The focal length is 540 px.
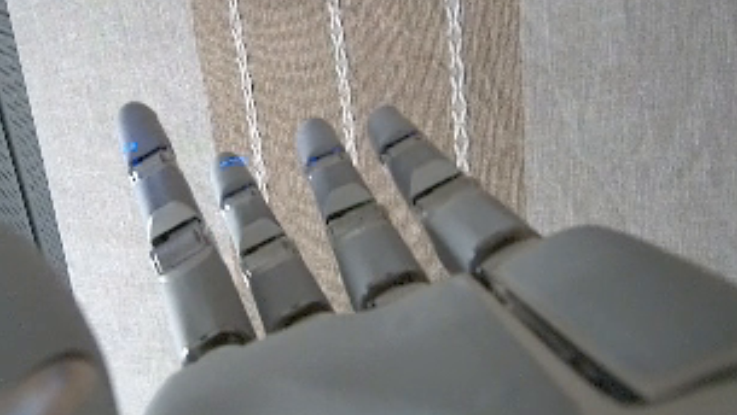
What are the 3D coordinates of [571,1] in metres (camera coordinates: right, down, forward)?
(0.161, -0.160, 0.499)

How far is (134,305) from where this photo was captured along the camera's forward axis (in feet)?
2.280

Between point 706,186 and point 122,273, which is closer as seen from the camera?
point 706,186

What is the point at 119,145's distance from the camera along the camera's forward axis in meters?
0.628

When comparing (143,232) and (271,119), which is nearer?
(271,119)

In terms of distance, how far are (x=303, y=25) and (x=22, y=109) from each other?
1216 millimetres

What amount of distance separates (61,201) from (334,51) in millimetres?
431

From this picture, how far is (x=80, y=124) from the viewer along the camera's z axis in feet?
2.066

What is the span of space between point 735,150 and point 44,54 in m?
0.717

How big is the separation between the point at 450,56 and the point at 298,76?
149mm

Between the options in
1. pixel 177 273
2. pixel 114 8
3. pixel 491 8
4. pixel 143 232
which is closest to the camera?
pixel 177 273

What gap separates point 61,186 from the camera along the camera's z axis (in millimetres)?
666

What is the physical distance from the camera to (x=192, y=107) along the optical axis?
59.3 centimetres

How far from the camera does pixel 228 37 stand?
0.559 meters

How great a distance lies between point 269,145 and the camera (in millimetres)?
590

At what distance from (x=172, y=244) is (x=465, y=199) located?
2.86 inches

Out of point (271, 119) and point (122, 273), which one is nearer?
point (271, 119)

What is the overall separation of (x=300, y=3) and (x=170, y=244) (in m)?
0.448

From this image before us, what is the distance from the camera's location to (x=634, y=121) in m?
0.522

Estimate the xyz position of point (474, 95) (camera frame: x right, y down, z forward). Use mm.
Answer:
(92, -97, 537)

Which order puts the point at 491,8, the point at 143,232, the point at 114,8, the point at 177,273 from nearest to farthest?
the point at 177,273 < the point at 491,8 < the point at 114,8 < the point at 143,232

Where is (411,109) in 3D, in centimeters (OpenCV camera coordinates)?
(3.7, -8.9, 55.1)

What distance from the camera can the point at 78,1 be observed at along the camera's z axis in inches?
22.75
